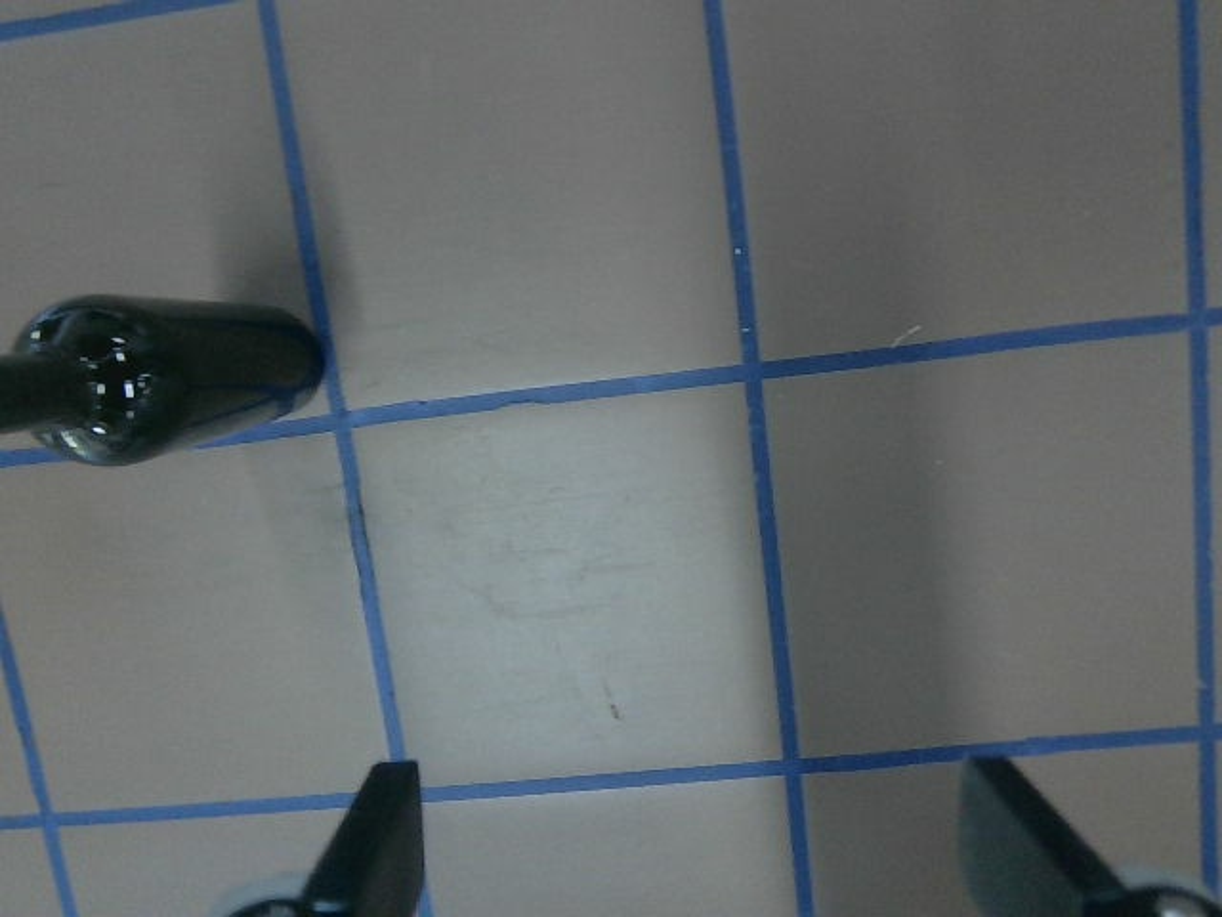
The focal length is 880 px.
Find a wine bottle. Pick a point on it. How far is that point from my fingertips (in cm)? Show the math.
Where the fingertips would meet: at (684, 778), depth ≈ 16.0 cm
Wine bottle: at (121, 381), depth ≈ 35.7 cm
Forward = object depth - fingertip depth = 35.7 - 16.0 = 19.7 cm
Right of the fingertips ≈ -21.3 cm
Down from the fingertips ≈ -8.9 cm
Distance = √(forward² + right² + down²) = √(19.7² + (-21.3)² + (-8.9)²) = 30.3 cm
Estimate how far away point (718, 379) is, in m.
0.499
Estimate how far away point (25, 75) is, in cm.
49.6
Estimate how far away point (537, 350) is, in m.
0.503
